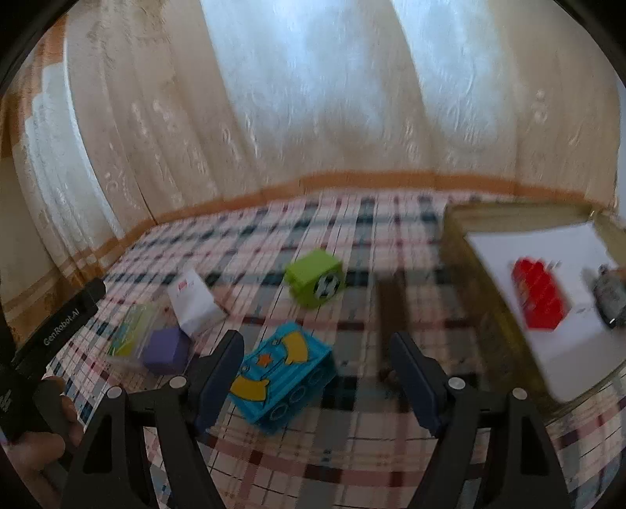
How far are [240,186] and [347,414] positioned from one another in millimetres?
380

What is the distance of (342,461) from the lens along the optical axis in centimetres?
10.3

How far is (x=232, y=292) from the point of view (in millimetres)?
239

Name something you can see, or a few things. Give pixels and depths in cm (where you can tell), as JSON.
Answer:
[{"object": "blue toy block", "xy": [283, 376], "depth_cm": 12.4}, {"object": "green cube", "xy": [315, 282], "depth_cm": 18.9}, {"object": "red brick", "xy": [538, 292]}, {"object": "gold tin tray", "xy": [504, 305], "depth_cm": 10.3}]

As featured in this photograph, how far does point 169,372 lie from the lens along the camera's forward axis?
16.6 centimetres

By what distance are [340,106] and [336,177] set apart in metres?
0.119

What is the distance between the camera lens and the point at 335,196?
372mm

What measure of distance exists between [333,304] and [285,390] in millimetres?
97

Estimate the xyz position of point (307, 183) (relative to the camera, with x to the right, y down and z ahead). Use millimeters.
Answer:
(-14, -145, 384)

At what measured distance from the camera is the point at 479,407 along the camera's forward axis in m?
0.049

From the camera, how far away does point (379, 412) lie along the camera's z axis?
123 mm

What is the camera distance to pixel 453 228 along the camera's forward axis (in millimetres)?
174

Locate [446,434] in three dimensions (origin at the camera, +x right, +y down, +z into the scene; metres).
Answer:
(0.032, 0.041, 0.042)

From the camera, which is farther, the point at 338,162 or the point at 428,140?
the point at 338,162

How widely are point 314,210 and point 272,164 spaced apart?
0.103 meters

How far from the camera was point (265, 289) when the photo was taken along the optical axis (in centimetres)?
23.2

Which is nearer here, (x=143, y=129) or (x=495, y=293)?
(x=495, y=293)

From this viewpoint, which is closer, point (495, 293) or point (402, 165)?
point (495, 293)
